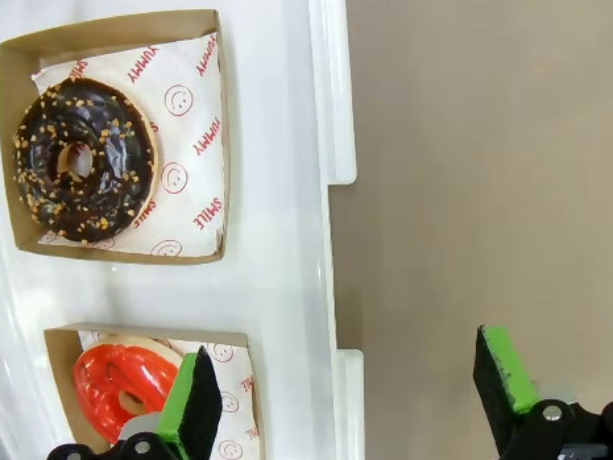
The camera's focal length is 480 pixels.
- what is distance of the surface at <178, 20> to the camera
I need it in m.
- 0.230 meters.
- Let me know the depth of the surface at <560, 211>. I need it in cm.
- 26.3 centimeters.
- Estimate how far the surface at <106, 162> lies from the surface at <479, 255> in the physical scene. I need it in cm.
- 22.2 centimeters.
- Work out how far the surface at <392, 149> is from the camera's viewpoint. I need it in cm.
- 26.1 centimeters.
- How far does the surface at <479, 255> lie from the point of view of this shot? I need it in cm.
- 27.4 centimeters.
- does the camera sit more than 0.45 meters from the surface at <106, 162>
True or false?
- False.
